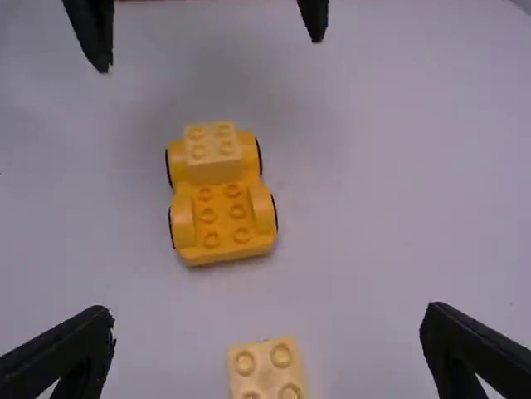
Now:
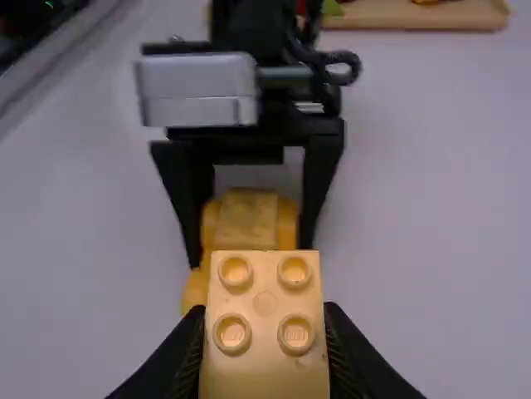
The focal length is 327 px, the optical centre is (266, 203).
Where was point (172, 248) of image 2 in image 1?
[148, 198]
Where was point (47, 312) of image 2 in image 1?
[32, 283]
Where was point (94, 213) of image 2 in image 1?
[48, 184]
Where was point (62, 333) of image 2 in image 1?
[58, 296]
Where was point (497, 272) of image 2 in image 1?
[420, 159]
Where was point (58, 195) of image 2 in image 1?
out of view
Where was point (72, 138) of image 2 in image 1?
out of view
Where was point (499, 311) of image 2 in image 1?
[429, 184]
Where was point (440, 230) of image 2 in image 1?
[373, 139]
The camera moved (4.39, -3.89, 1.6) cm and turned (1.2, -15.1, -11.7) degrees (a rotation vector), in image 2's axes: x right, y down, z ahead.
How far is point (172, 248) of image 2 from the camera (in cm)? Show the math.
Match in image 1: (148, 198)
Lens distortion: small
Without the rotation = (148, 198) rotated by (-1.2, 15.1, 11.7) degrees = (241, 191)
Parallax in x = 241 − 172 = 69 px
Pixels from centre = 241 − 266 = -25 px
Depth = (focal length × move right − pixels from centre × move ahead) ÷ parallax = (327 × 4.39 − (-25) × 1.6) ÷ 69 = (1435.53 − (-40)) ÷ 69 = 1475.53 ÷ 69 = 21.4 cm
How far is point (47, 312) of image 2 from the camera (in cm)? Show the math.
Match in image 1: (32, 283)
Lens distortion: small
Without the rotation = (32, 283) rotated by (-1.2, 15.1, 11.7) degrees = (133, 244)
Parallax in x = 133 − 47 = 86 px
Pixels from centre = 133 − 266 = -133 px
Depth = (focal length × move right − pixels from centre × move ahead) ÷ parallax = (327 × 4.39 − (-133) × 1.6) ÷ 86 = (1435.53 − (-212.8)) ÷ 86 = 1648.33 ÷ 86 = 19.2 cm
